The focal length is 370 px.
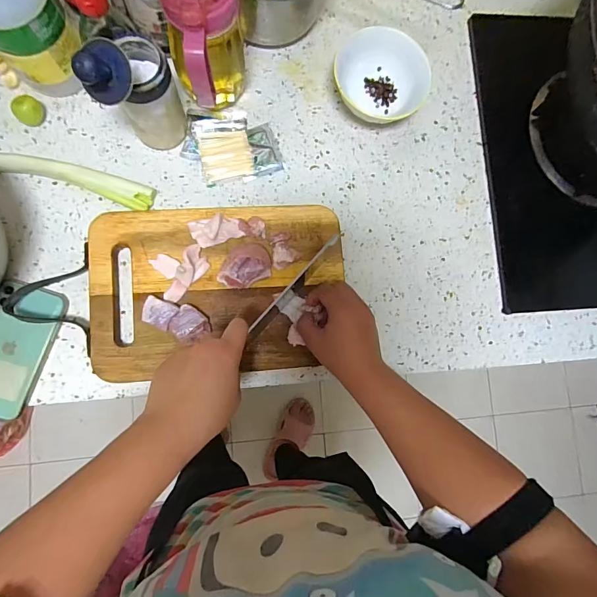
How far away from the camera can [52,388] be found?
1.422ft

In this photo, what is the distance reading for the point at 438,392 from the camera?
4.119 ft

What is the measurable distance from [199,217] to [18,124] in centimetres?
25.8

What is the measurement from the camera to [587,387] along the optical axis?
1.431 metres

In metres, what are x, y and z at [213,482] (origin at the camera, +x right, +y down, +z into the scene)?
(-0.173, 0.376, 0.748)

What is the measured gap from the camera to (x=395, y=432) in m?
0.342

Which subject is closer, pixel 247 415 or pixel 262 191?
pixel 262 191

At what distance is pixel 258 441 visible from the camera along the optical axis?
118.3 cm

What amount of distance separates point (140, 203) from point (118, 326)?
151 mm

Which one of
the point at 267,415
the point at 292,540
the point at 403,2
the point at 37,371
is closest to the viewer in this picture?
the point at 292,540

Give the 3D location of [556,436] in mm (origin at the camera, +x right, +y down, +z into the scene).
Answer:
(1023, 548, 1453)

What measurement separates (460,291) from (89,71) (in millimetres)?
476

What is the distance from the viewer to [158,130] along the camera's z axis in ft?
1.422

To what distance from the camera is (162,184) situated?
47.6cm

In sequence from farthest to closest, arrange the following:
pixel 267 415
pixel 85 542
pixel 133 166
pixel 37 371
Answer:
1. pixel 267 415
2. pixel 133 166
3. pixel 37 371
4. pixel 85 542

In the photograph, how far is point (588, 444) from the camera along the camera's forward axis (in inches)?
54.47

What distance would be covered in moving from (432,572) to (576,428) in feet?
5.178

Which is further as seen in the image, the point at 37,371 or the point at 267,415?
the point at 267,415

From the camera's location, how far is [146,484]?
26.0 centimetres

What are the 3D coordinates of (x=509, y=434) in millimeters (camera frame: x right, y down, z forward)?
(912, 585, 1583)

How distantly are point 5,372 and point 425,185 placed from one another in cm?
57.2

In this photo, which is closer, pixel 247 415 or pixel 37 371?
pixel 37 371

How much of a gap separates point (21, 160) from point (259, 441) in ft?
3.252
